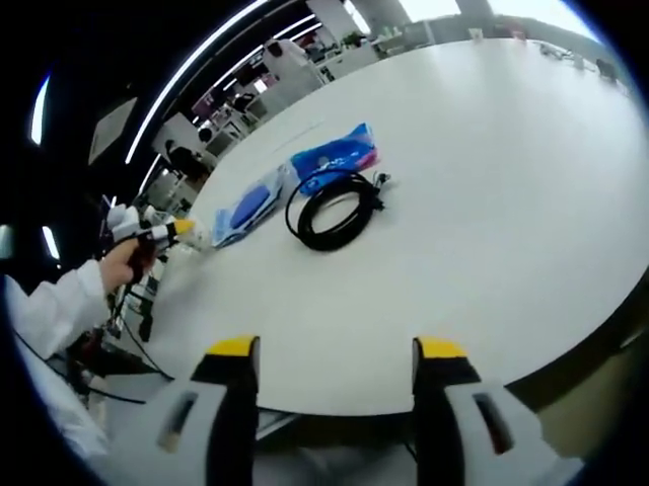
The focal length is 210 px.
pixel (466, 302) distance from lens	130 mm.
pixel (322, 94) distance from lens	713 mm.
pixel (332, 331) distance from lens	176 mm.
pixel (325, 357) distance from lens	165 mm.
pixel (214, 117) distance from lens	2717 mm.
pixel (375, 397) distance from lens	126 mm.
